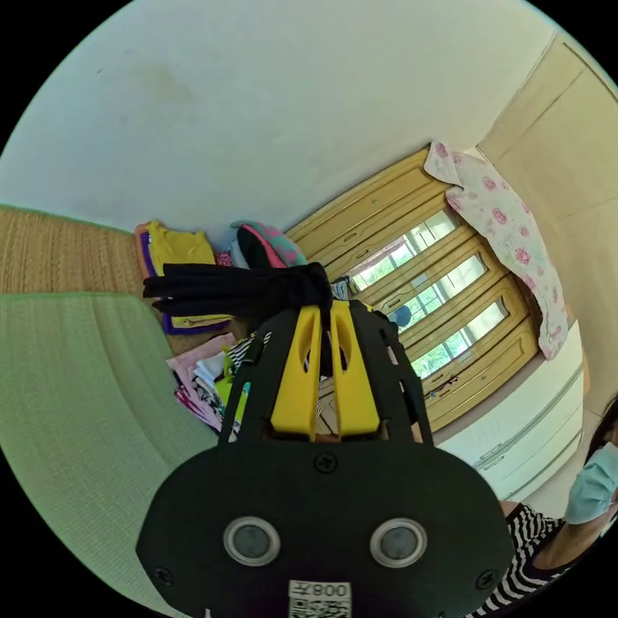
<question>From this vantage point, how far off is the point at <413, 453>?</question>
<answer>about 4.5 centimeters</answer>
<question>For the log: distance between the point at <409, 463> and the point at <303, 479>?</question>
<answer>about 3.0 centimeters</answer>
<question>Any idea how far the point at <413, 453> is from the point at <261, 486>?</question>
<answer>about 4.4 centimeters</answer>
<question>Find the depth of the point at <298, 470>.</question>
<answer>about 4.5 centimeters</answer>
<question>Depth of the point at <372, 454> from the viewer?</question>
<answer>about 4.7 centimeters</answer>
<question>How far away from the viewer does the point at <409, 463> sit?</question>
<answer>about 4.3 centimeters</answer>
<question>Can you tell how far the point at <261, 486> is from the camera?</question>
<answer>about 4.2 centimeters</answer>
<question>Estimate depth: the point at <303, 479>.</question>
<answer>about 4.3 centimeters</answer>
